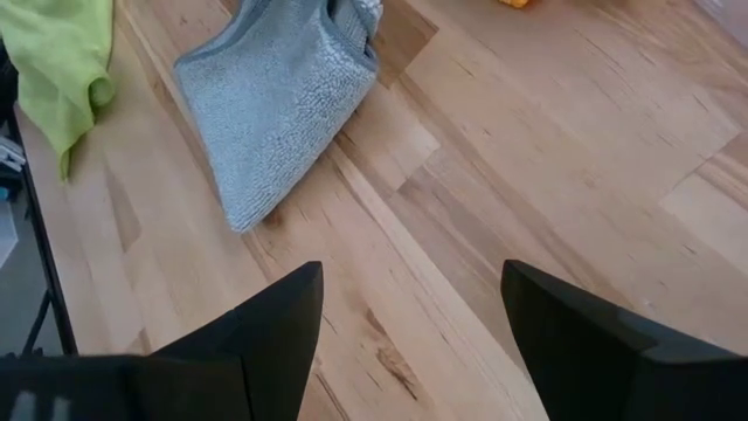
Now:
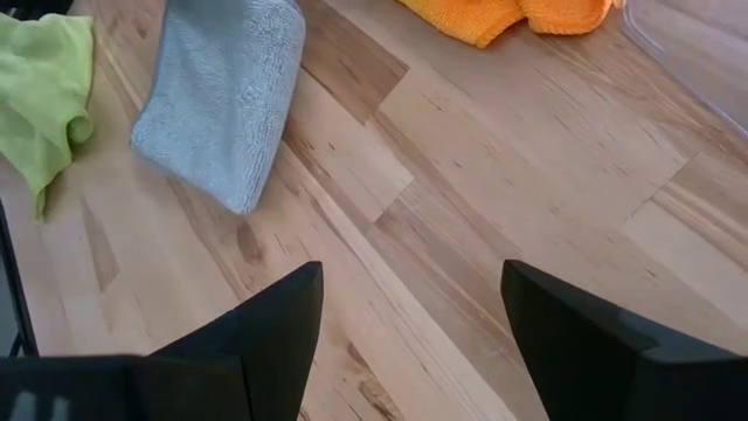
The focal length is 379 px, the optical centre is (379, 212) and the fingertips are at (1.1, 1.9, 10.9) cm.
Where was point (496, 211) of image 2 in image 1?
[525, 180]
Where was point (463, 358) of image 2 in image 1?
[483, 328]
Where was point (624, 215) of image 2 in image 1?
[665, 188]
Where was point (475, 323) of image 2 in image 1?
[496, 294]
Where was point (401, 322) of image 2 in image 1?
[421, 290]
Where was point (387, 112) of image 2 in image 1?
[413, 76]
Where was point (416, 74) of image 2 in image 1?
[446, 35]
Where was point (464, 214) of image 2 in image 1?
[491, 183]
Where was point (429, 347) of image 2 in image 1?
[449, 317]
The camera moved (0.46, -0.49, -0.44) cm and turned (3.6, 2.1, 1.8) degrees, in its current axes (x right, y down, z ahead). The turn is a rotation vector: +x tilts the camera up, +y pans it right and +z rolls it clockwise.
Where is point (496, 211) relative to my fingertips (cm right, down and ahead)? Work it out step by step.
Same point in image 1: (525, 180)
Lens distortion: small
With the camera's turn undone = (525, 180) rotated by (-3.6, -2.1, -1.8) degrees = (508, 200)
Parallax in x = 508 - 496 = 12 px
Pixels from centre = 508 - 379 = 129 px
Depth = (focal length * move right - pixels from centre * move ahead) / parallax = (379 * 0.46 - 129 * (-0.44)) / 12 = (174.34 - (-56.76)) / 12 = 231.1 / 12 = 19.3 cm
Right of the camera = (x - centre x) * depth / focal length = (496 - 379) * 19.3 / 379 = 6.0 cm
Down from the camera = (y - centre y) * depth / focal length = (211 - 212) * 19.3 / 379 = -0.1 cm
Offset = (right, down, depth) - fingertips = (6.0, -0.1, 19.3) - (1.1, 1.9, 10.9) = (4.9, -2.0, 8.4) cm
Between the fingers? no
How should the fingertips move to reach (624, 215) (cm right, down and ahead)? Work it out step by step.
Same point in image 1: (665, 188)
Lens distortion: small
With the camera's turn undone = (665, 188) rotated by (-3.6, -2.1, -1.8) degrees = (643, 204)
Parallax in x = 643 - 624 = 19 px
Pixels from centre = 643 - 379 = 264 px
Depth = (focal length * move right - pixels from centre * move ahead) / parallax = (379 * 0.46 - 264 * (-0.44)) / 19 = (174.34 - (-116.16)) / 19 = 290.5 / 19 = 15.3 cm
Right of the camera = (x - centre x) * depth / focal length = (624 - 379) * 15.3 / 379 = 9.9 cm
Down from the camera = (y - centre y) * depth / focal length = (215 - 212) * 15.3 / 379 = 0.1 cm
Offset = (right, down, depth) - fingertips = (9.9, 0.1, 15.3) - (1.1, 1.9, 10.9) = (8.8, -1.8, 4.4) cm
Between the fingers? no
